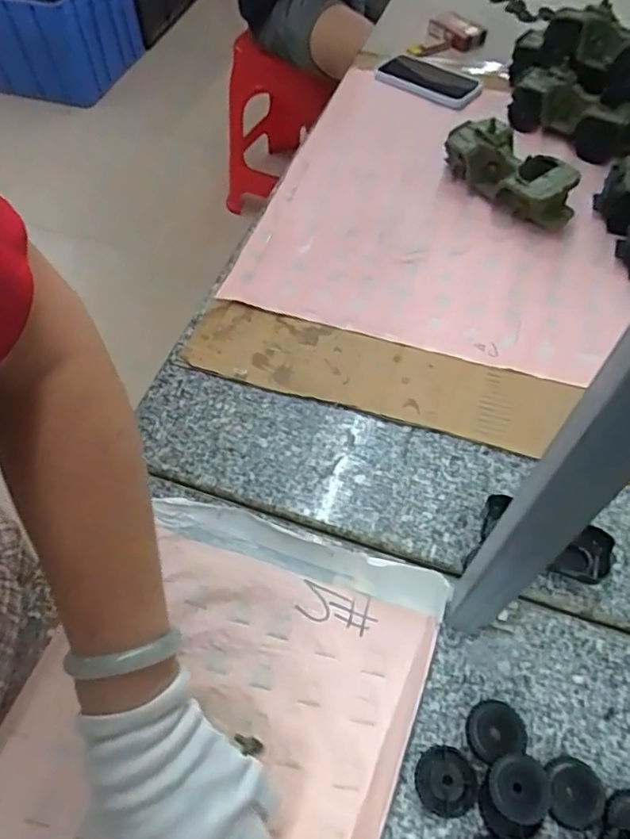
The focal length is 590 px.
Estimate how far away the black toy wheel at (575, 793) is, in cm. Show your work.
Endpoints: (575, 758), (575, 830)
True size: about 5.2 cm
Size in pixels = 830 - 758 = 72 px
Depth = focal length * true size / size in pixels = 590 * 5.2 / 72 = 42.6 cm
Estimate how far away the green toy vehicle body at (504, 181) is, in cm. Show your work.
Endpoints: (449, 132), (574, 212)
True size: about 19.0 cm
Size in pixels = sqrt((574 - 449)^2 + (212 - 132)^2) = 148 px
Depth = focal length * true size / size in pixels = 590 * 19.0 / 148 = 75.7 cm
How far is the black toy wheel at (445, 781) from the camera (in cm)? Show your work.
Endpoints: (445, 745), (446, 818)
True size: about 5.3 cm
Size in pixels = sqrt((446 - 445)^2 + (818 - 745)^2) = 73 px
Depth = focal length * true size / size in pixels = 590 * 5.3 / 73 = 42.8 cm
